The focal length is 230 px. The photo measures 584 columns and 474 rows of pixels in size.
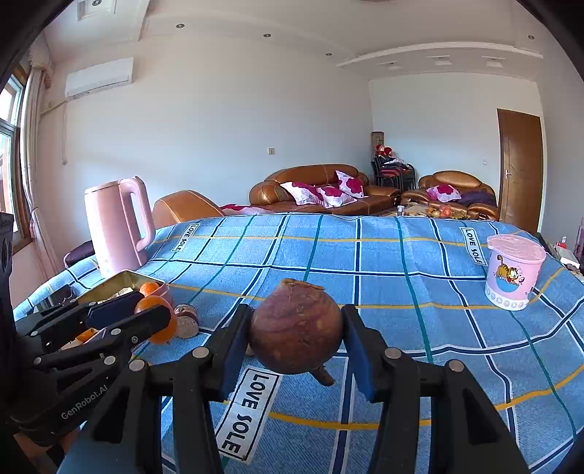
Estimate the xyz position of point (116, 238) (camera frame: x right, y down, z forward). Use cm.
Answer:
(-39.3, -2.8, 38.0)

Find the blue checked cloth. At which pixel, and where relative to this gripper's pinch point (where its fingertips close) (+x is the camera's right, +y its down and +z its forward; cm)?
[401,263], offset (17.3, -1.7, 20.6)

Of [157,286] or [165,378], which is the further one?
[157,286]

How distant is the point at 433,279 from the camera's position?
0.290m

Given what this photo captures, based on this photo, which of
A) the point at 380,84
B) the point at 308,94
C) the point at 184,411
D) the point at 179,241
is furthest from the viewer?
the point at 380,84

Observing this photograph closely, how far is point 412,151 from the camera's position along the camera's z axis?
345.8 centimetres

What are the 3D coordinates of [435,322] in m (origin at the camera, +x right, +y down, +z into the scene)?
(0.162, 0.081, 0.210)

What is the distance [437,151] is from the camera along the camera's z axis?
10.111 ft

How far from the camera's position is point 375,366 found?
6.7 cm

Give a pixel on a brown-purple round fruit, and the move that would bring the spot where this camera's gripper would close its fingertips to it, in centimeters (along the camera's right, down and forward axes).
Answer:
[296,330], offset (0.0, -0.3, -3.9)

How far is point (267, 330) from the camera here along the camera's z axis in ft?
0.303

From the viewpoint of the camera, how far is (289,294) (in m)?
0.101

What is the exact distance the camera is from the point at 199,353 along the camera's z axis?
0.239 ft

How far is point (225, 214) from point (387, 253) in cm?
113.0

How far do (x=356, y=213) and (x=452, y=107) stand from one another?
2.896 m

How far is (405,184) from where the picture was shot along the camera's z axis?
3423 millimetres

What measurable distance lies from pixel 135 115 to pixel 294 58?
2.410 metres

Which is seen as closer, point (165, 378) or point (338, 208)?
point (165, 378)

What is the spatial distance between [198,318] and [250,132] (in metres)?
2.708
